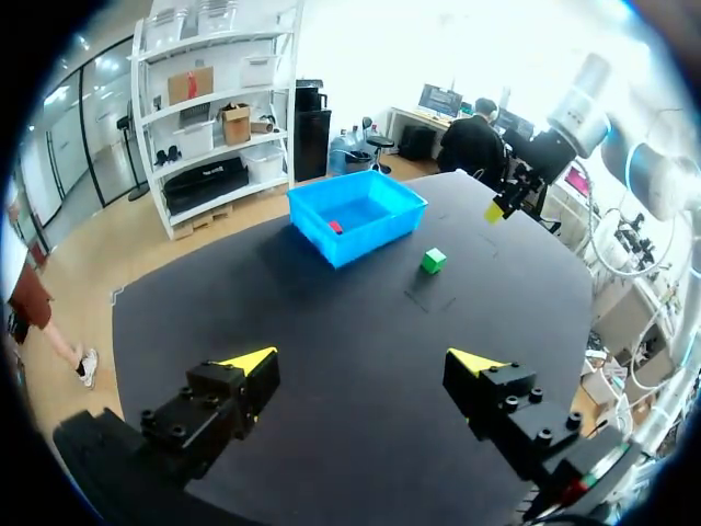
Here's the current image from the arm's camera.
Input: Please give distance of the point at (365, 132) from the point at (466, 148). In feet, please.
Output: Roughly 3.8 feet.
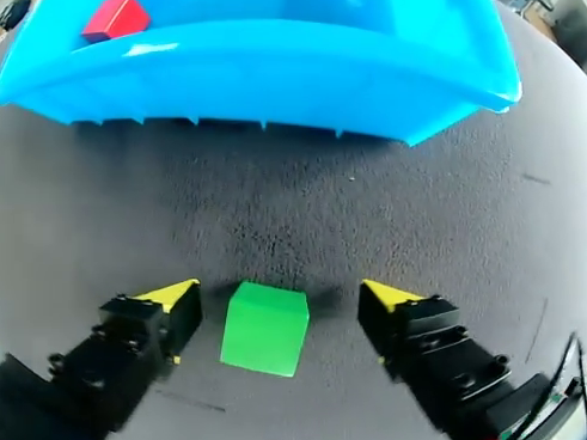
Input: Please give distance of the point at (331, 340) from the point at (495, 205). In feet, please.
Output: Roughly 0.4 feet.
